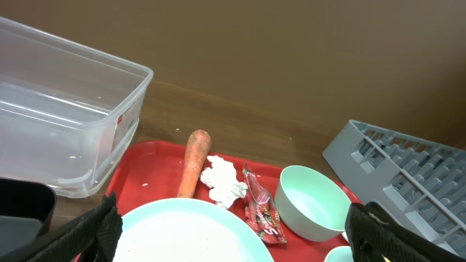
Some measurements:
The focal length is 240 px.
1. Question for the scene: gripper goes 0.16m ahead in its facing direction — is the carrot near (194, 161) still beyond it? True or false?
true
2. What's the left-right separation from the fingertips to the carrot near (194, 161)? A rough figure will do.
left by 0.05m
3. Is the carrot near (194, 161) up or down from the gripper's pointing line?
down
